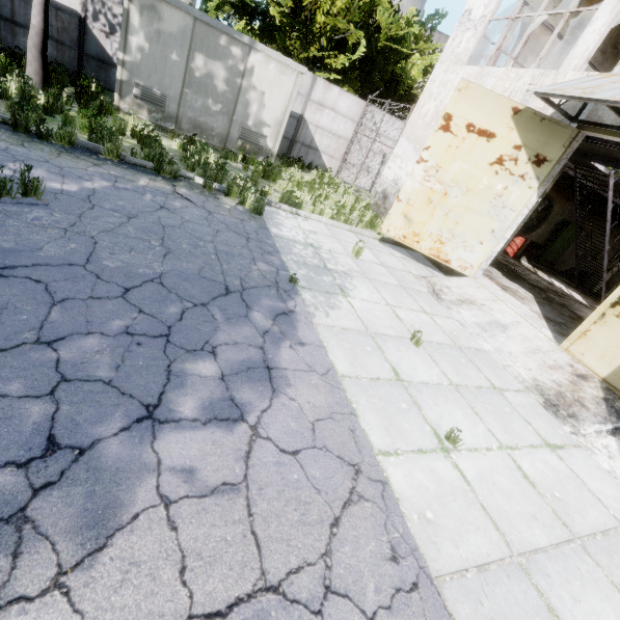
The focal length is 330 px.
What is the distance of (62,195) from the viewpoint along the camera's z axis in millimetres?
4847

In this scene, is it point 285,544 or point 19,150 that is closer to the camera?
point 285,544

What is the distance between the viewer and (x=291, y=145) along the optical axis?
634 inches

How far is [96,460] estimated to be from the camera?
220cm

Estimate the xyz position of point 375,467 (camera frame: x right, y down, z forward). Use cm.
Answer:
(60, 145, 309)

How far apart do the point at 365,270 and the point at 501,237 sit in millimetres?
3972

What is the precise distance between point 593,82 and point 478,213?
3.06 m

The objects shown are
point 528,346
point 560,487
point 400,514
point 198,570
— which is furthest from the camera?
point 528,346

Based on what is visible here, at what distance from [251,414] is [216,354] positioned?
793 millimetres

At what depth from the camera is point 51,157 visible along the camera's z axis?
5.78 m

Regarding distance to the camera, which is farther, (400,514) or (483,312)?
(483,312)

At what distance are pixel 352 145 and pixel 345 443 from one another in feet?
53.9

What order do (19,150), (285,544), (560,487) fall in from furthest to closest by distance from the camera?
(19,150), (560,487), (285,544)

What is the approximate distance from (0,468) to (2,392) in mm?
600

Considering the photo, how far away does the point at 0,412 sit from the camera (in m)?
2.19

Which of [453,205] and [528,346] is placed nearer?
[528,346]

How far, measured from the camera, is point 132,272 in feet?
13.2

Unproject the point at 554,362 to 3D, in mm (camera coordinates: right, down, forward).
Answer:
(4751, 1028, 6569)

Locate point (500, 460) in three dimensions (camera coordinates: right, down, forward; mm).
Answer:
(2198, 1741, 3905)

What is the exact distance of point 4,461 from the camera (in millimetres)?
1992

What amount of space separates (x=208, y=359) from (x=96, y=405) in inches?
41.6

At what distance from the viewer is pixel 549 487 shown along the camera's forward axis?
3.87 meters

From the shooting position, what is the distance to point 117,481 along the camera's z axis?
2.15 meters
